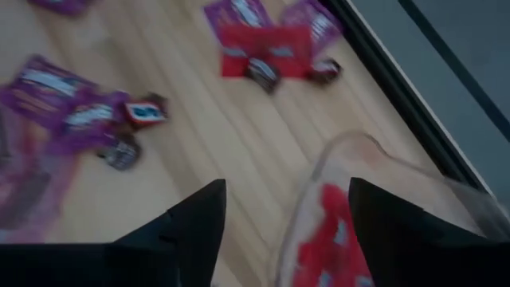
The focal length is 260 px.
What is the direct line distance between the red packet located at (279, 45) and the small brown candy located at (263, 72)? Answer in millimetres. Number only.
47
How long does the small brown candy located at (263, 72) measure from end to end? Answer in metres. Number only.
0.041
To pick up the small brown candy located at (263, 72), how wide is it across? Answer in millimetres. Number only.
23
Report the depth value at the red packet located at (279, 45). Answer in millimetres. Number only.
314
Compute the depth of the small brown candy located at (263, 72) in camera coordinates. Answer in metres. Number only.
0.296
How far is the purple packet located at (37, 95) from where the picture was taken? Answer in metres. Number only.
0.279
